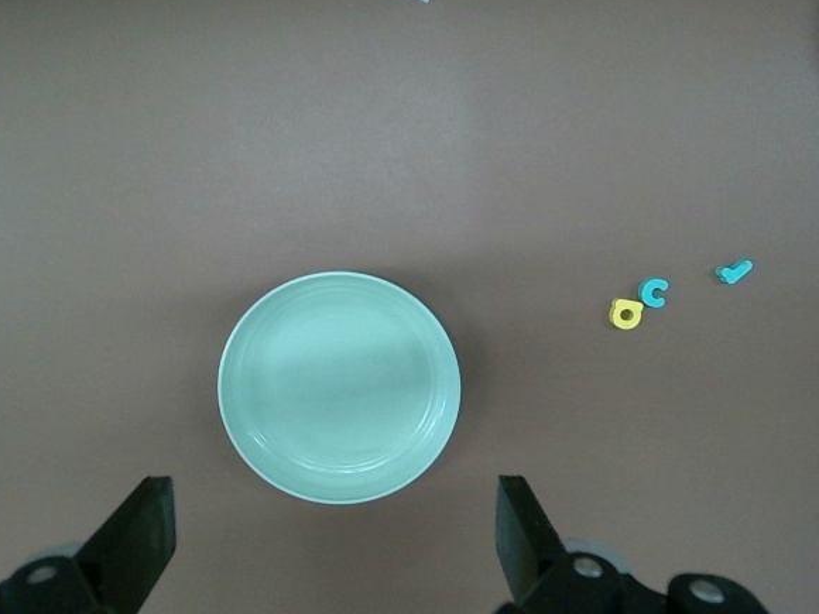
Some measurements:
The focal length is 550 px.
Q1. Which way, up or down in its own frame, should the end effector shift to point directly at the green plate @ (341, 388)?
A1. Down.

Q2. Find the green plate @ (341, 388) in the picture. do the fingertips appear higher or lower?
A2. Lower.

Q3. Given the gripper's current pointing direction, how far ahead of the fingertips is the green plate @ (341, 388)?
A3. About 29.9 centimeters.

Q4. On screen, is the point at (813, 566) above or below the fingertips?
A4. Below.

